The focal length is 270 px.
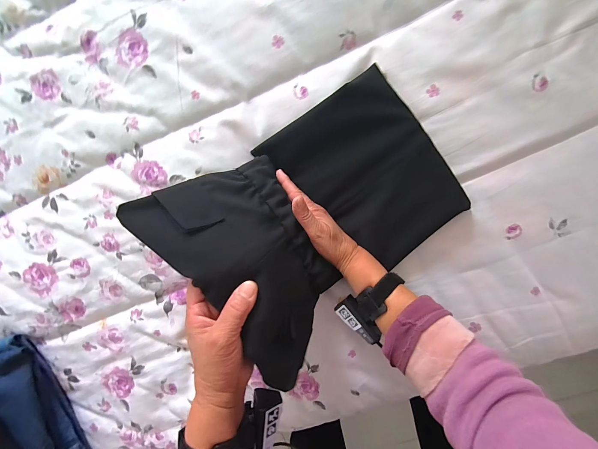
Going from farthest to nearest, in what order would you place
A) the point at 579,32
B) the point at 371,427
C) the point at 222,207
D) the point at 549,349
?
the point at 371,427
the point at 549,349
the point at 579,32
the point at 222,207

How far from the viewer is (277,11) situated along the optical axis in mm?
371

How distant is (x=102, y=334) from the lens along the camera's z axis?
466 mm

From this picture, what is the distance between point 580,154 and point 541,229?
112mm

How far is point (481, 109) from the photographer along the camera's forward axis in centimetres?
36.9

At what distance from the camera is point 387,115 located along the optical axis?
0.358m

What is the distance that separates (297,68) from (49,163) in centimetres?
43.0

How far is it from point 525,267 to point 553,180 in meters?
0.129

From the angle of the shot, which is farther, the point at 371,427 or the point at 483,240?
the point at 371,427

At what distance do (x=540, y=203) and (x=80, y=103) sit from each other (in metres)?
0.702

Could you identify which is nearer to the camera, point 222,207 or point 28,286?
point 222,207

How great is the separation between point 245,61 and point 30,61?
34.8 cm

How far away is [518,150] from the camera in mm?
375

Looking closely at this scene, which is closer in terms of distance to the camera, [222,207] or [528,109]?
[222,207]

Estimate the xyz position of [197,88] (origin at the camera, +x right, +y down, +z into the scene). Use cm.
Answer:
(-15.0, -20.0, 39.3)

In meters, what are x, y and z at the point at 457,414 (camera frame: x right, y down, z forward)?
(0.149, 0.178, 0.249)

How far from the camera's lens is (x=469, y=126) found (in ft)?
1.222

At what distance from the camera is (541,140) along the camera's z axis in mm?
369

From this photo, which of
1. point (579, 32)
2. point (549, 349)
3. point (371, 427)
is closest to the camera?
point (579, 32)

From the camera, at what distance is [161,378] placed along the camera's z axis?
1.547 feet

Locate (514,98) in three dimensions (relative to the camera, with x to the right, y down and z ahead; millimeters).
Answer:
(294, -172, 363)

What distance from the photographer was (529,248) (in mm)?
386

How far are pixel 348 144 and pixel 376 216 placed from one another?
108 mm
